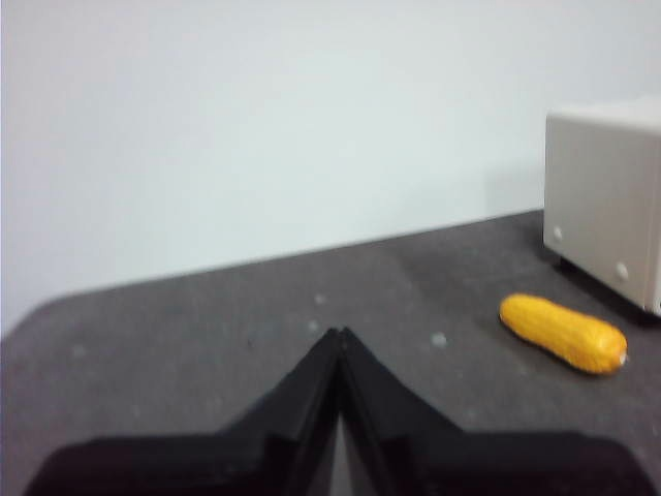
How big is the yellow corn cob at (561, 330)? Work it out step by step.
Actual size ≈ 12.4 cm
Edge pixels: (503, 301), (624, 361)
Apparent size = √((624 − 503)² + (361 − 301)²) = 135 px
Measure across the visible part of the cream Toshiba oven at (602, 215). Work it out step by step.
Actual size ≈ 18.8 cm
Edge pixels: (602, 104), (602, 281)
Apparent size = 281 − 104 = 177 px
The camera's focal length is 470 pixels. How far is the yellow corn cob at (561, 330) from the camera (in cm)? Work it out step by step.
Distance = focal length × actual size / apparent size = 470 × 12.4 / 135 = 43.2 cm
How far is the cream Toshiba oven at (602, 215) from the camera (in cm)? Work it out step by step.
Distance = focal length × actual size / apparent size = 470 × 18.8 / 177 = 49.9 cm
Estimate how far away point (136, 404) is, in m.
0.460
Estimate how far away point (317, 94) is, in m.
0.720
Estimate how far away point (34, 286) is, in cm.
75.3
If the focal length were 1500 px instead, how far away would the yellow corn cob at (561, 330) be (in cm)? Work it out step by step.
Distance = focal length × actual size / apparent size = 1500 × 12.4 / 135 = 137.8 cm
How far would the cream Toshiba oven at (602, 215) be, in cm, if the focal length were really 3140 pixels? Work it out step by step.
Distance = focal length × actual size / apparent size = 3140 × 18.8 / 177 = 333.5 cm
